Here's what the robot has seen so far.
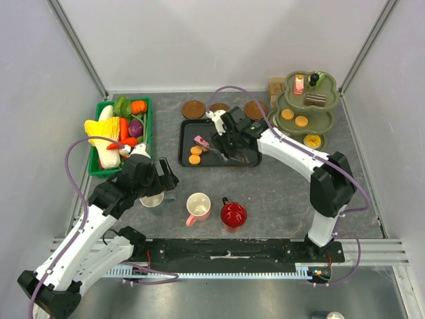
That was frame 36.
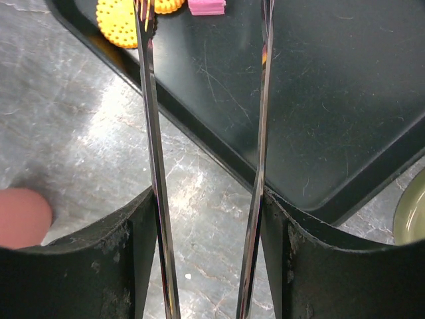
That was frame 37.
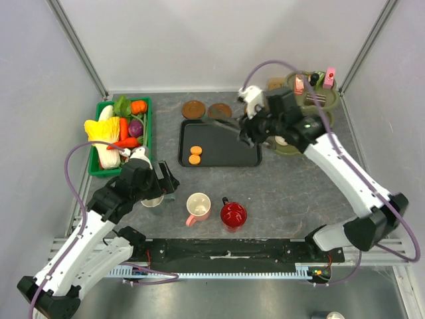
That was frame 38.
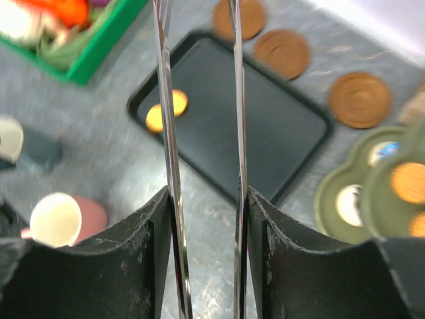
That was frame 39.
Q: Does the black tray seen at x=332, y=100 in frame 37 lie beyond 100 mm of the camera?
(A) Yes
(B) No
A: (A) Yes
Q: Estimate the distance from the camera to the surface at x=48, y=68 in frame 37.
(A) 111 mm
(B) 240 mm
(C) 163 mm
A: (B) 240 mm
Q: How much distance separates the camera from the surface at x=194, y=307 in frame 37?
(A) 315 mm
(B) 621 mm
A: (A) 315 mm
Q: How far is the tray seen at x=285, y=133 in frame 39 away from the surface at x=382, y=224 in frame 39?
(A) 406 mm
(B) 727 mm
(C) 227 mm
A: (C) 227 mm
